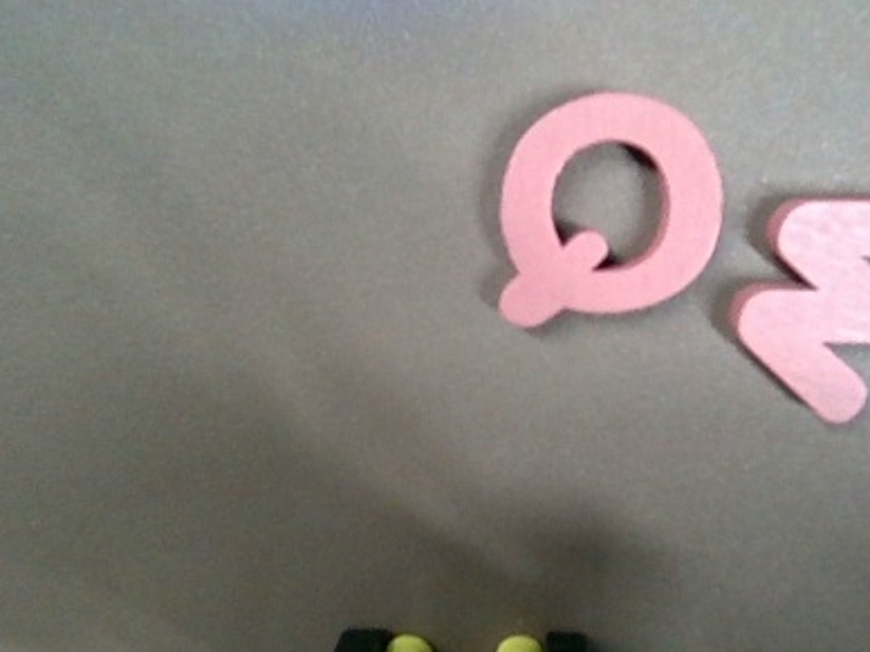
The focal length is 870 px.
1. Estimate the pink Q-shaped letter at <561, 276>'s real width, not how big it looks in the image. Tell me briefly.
About 0.032 metres.
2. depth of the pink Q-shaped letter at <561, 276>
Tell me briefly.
About 0.129 metres from the camera.
